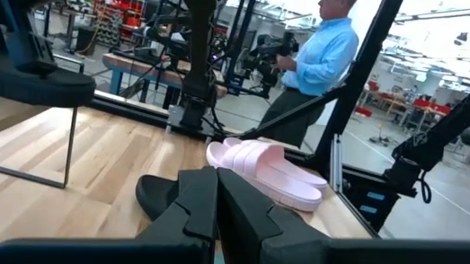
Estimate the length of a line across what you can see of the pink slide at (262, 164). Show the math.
True size ≈ 20.7 cm
Endpoints: (231, 147), (321, 197)
Size in the image = √((321 - 231)² + (197 - 147)²) = 103 px
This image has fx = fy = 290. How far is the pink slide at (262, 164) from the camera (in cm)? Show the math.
Distance from the camera = focal length × true size / size in the image = 290 × 20.7 / 103 = 58.3 cm
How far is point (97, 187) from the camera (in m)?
0.449
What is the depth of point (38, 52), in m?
0.307
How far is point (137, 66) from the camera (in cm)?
181.2
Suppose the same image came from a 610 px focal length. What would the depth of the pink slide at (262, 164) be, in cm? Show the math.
Distance from the camera = focal length × true size / size in the image = 610 × 20.7 / 103 = 122.6 cm
